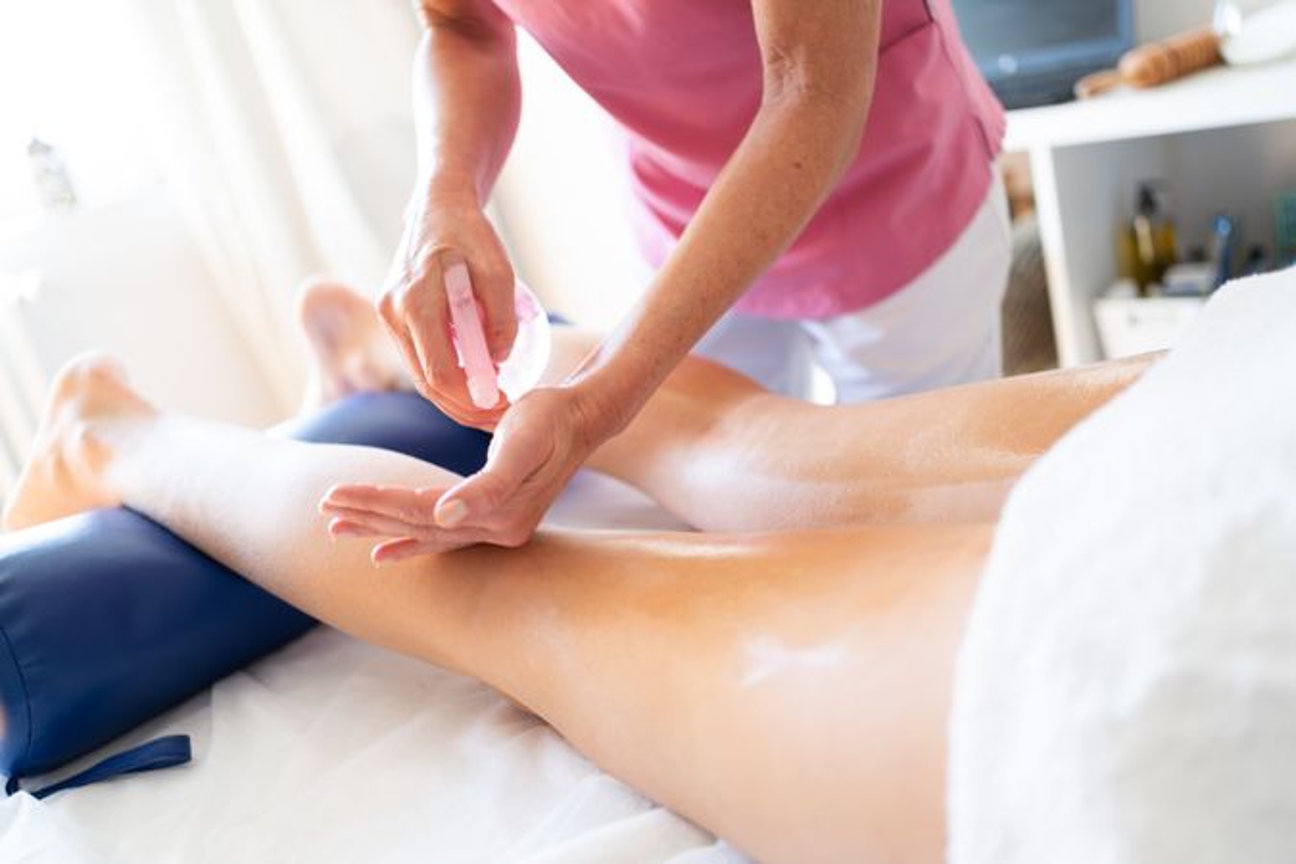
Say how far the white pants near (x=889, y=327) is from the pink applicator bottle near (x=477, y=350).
0.48 meters
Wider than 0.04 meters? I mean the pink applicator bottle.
Yes
